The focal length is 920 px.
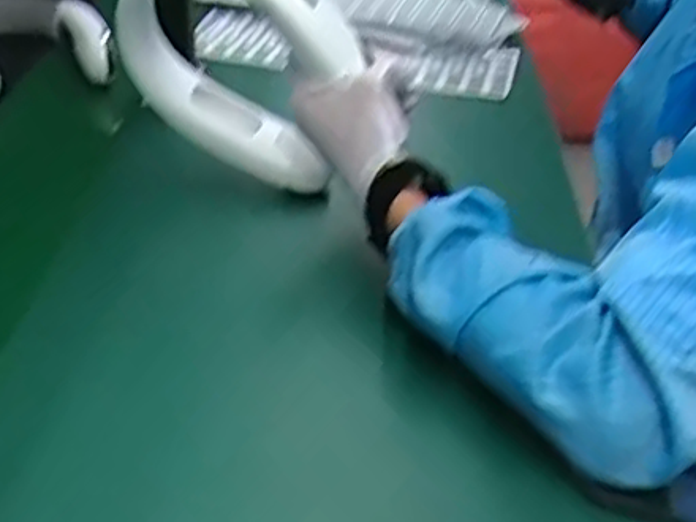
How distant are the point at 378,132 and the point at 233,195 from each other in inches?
6.26

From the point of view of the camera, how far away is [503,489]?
27.37 inches

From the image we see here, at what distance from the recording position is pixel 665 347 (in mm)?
461

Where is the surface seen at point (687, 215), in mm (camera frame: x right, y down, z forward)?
(176, -23, 486)

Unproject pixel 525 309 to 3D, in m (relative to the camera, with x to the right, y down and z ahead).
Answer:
(0.097, 0.026, 0.506)

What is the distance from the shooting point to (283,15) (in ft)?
2.029

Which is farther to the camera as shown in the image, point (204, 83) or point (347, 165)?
point (204, 83)

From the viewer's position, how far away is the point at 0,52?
97.1 centimetres

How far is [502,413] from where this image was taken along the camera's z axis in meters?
0.543

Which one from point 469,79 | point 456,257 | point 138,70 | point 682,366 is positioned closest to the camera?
point 682,366

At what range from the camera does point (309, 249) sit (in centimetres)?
72.6

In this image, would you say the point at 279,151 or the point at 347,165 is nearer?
the point at 347,165

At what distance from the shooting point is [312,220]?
72.3 cm

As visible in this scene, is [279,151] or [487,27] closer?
[279,151]

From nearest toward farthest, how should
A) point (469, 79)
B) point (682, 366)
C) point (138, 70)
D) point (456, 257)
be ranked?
point (682, 366), point (456, 257), point (138, 70), point (469, 79)

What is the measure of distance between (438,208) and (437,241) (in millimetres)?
23

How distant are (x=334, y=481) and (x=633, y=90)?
39.7 cm

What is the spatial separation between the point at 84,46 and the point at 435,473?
0.546m

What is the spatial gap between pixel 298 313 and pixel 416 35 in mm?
433

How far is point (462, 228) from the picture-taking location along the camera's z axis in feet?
1.822

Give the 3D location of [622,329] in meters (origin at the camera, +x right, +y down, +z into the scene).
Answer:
(0.140, 0.035, 0.474)

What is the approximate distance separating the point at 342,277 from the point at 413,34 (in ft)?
1.342

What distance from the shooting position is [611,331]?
0.477 meters
